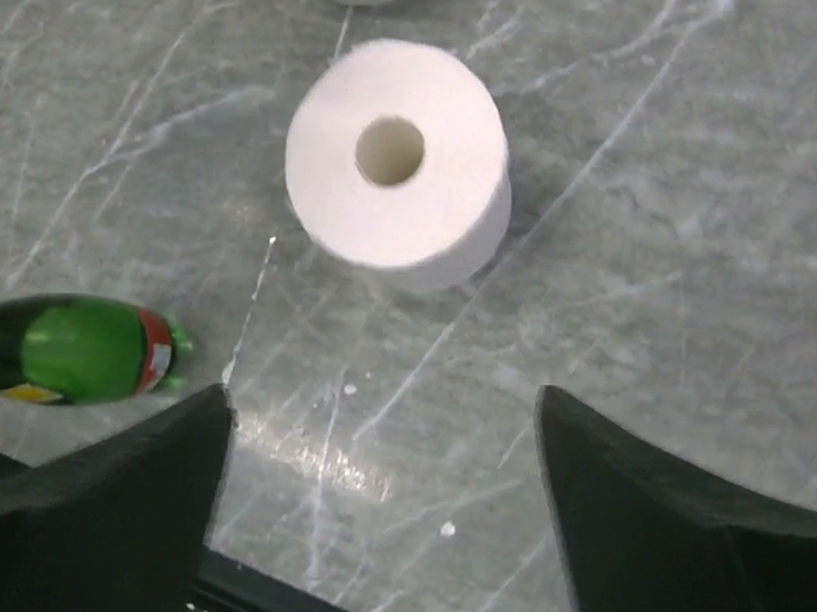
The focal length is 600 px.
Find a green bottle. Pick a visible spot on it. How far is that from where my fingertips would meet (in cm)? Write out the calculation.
Where the fingertips would meet: pixel (382, 401), depth ≈ 14.9 cm
Green bottle: pixel (60, 348), depth ≈ 32.1 cm
Forward = object depth − fingertip depth = 32.1 − 14.9 = 17.2 cm
Right of the fingertips ≈ -17.9 cm
Down from the fingertips ≈ -0.6 cm
Straight-line distance = √(forward² + right² + down²) = √(17.2² + (-17.9)² + (-0.6)²) = 24.8 cm
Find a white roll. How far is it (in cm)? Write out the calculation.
Location: (397, 146)
Edge pixels: (357, 265), (453, 56)
Size in pixels = √((453 − 357)² + (265 − 56)²) = 230 px
True size ≈ 11.1 cm
Depth = focal length × true size ÷ size in pixels = 600 × 11.1 ÷ 230 = 29.0 cm
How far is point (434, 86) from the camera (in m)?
0.289
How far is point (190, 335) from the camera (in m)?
0.419
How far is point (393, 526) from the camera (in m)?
0.380
